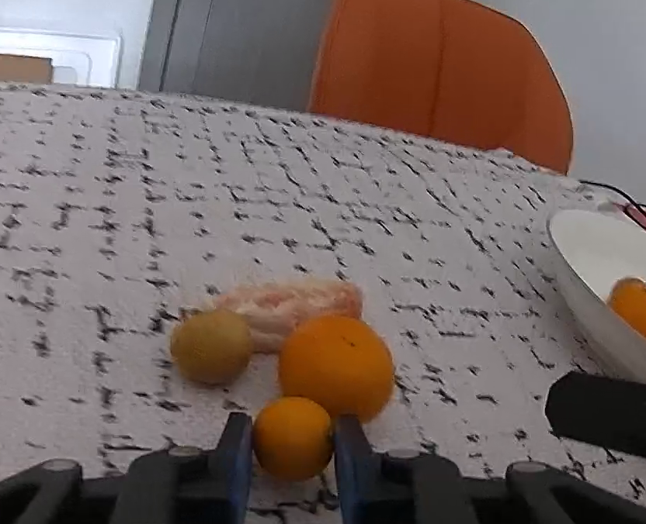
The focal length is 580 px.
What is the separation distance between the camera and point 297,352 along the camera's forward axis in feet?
0.586

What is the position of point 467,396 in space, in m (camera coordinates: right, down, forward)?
(0.058, 0.054, 0.224)

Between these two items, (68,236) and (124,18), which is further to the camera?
(124,18)

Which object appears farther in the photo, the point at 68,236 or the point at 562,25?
the point at 562,25

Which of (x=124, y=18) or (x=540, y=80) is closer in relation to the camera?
(x=540, y=80)

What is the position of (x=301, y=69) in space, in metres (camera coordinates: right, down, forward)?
(-0.061, -0.582, 1.679)

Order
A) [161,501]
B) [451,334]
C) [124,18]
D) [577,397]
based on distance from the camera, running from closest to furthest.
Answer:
[161,501]
[577,397]
[451,334]
[124,18]

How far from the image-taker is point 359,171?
402 millimetres

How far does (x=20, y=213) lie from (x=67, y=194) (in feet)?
0.104

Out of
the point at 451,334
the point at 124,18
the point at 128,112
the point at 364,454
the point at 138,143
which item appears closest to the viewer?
the point at 364,454

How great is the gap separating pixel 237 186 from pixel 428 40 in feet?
1.898

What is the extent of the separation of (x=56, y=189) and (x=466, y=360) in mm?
213

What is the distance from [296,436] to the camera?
0.456 ft

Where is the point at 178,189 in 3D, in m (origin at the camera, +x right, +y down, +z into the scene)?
(-0.078, -0.040, 0.304)

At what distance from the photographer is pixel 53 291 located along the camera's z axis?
0.200 meters

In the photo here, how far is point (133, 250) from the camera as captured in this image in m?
0.238

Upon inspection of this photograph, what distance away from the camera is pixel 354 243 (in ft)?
0.990

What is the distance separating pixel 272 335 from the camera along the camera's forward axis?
20.6cm

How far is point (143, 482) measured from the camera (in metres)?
0.085

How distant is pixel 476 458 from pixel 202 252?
0.144 m

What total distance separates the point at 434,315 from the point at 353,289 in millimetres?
55

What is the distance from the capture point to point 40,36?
137.8 centimetres

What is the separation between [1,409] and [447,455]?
0.490ft
